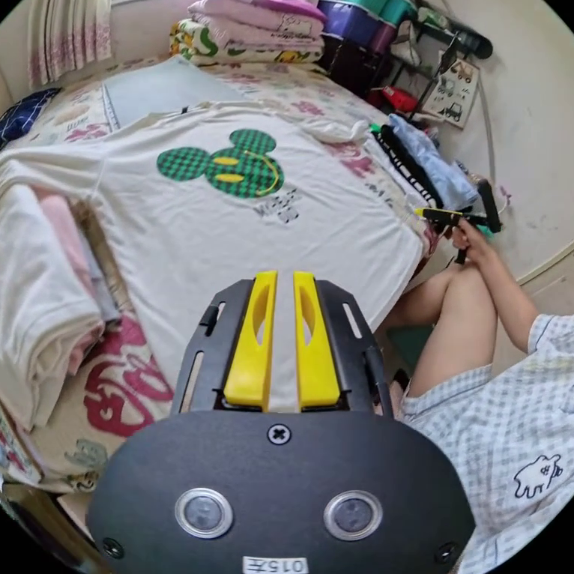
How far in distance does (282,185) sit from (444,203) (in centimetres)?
60.4

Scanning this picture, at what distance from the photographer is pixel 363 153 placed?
0.693 m

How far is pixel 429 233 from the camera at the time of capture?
642 mm

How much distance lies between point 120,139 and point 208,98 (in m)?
0.422

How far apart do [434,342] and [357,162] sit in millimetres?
649

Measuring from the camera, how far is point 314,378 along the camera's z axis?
7.1 cm

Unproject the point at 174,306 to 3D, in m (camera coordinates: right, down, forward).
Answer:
(-0.183, 0.034, 0.314)

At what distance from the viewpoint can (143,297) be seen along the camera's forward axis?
0.304m

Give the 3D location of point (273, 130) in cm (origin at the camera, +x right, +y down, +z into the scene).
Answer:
(-4.3, -49.8, 55.8)

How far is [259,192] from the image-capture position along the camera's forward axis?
17.46 inches

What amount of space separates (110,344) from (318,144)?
763mm

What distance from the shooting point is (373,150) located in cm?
69.6

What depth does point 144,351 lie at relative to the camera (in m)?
0.282

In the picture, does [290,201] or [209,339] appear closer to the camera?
[209,339]

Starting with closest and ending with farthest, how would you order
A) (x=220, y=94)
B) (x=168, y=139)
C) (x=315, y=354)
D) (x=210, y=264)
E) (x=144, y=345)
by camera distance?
(x=315, y=354) → (x=144, y=345) → (x=210, y=264) → (x=168, y=139) → (x=220, y=94)

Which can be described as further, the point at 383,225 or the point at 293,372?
the point at 383,225

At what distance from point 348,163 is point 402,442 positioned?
782 millimetres

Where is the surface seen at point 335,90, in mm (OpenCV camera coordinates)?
(343, -1334, 1022)

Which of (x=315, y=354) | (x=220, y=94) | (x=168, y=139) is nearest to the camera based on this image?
(x=315, y=354)

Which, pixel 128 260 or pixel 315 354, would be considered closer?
pixel 315 354

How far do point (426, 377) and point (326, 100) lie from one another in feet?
4.454

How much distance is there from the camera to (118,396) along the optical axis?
23.6cm

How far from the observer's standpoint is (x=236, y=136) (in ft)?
1.655
